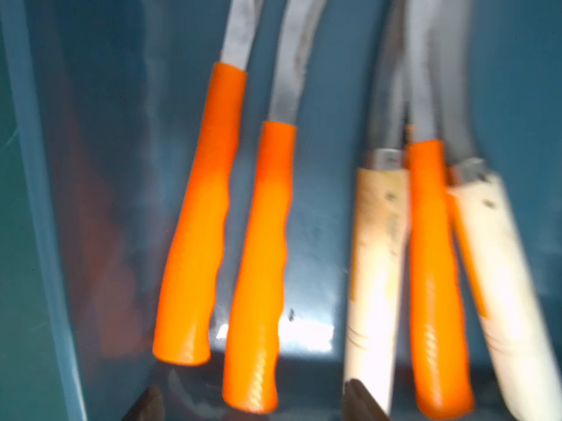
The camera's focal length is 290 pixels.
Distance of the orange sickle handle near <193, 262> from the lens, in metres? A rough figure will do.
Depth: 0.15 metres.
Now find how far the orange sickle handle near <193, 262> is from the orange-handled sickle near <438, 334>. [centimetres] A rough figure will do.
Roughly 14 centimetres.
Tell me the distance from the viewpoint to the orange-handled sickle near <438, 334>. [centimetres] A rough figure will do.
It's about 16 centimetres away.
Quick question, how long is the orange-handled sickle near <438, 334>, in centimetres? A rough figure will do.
It measures roughly 14 centimetres.
